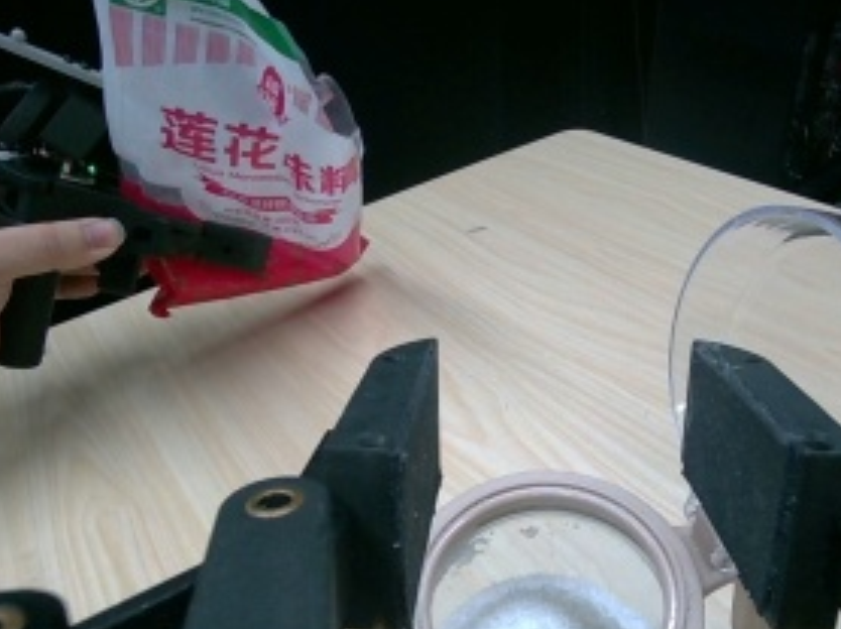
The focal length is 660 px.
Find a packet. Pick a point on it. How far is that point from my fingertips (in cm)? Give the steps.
Where the fingertips would meet: at (559, 388), depth ≈ 11.2 cm
Packet: at (234, 131), depth ≈ 32.0 cm
Forward = object depth − fingertip depth = 32.0 − 11.2 = 20.8 cm
Right of the fingertips ≈ -14.2 cm
Down from the fingertips ≈ -11.3 cm
Straight-line distance = √(forward² + right² + down²) = √(20.8² + (-14.2)² + (-11.3)²) = 27.6 cm
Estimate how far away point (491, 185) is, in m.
0.591
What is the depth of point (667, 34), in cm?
150.7
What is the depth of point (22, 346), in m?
0.337
